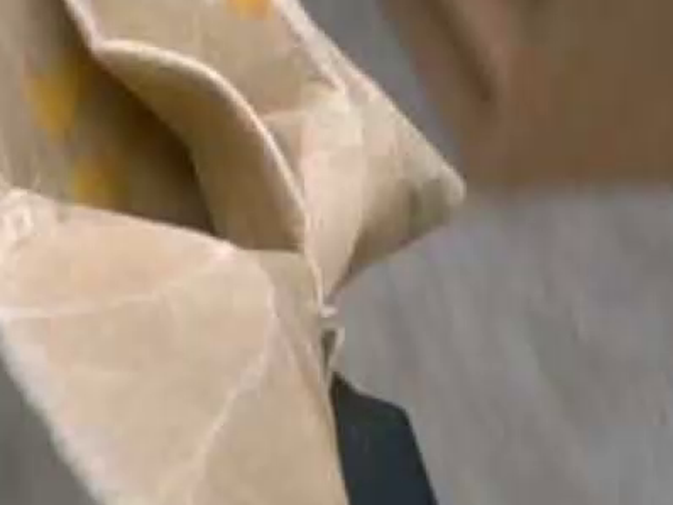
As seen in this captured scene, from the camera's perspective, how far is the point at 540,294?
62.7 centimetres

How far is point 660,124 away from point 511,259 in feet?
0.52

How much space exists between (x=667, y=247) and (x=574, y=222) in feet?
0.27

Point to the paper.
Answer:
(185, 335)

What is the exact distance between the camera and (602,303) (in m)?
0.65

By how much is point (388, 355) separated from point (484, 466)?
77 millimetres

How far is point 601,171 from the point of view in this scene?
2.315 ft

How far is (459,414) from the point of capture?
0.53 m

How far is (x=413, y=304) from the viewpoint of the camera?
1.871 feet

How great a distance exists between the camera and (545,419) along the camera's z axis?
1.816 ft

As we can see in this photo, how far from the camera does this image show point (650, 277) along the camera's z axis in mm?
685

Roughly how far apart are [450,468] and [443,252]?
147mm

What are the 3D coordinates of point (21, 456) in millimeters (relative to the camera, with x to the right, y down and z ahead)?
(-159, 76, 391)

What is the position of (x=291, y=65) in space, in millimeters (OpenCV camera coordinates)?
(-8, -22, 135)

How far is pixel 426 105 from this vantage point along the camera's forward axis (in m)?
0.70
